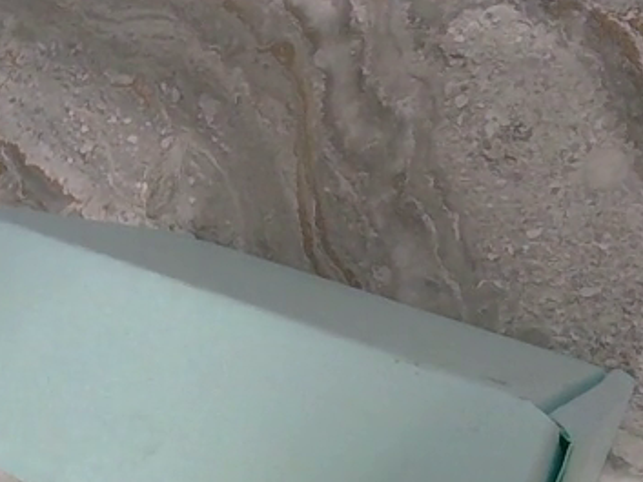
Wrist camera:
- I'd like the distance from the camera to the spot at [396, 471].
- 3.9 inches
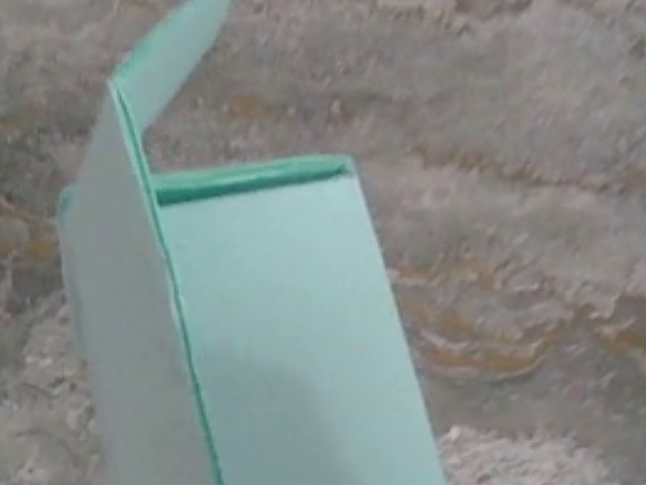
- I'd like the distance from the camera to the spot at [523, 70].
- 10.6 inches
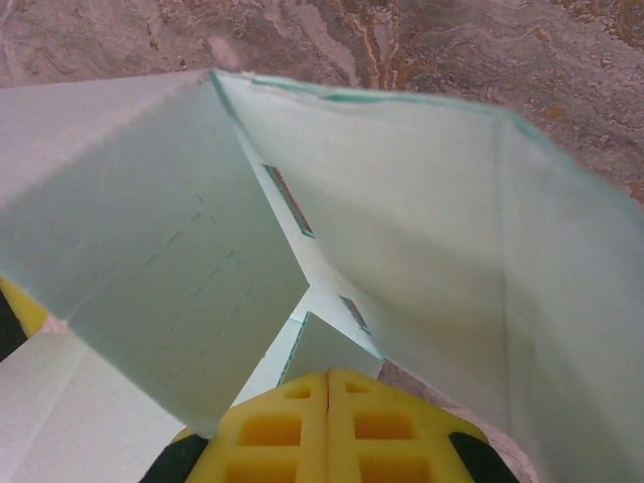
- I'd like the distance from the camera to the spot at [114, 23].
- 11.8 inches
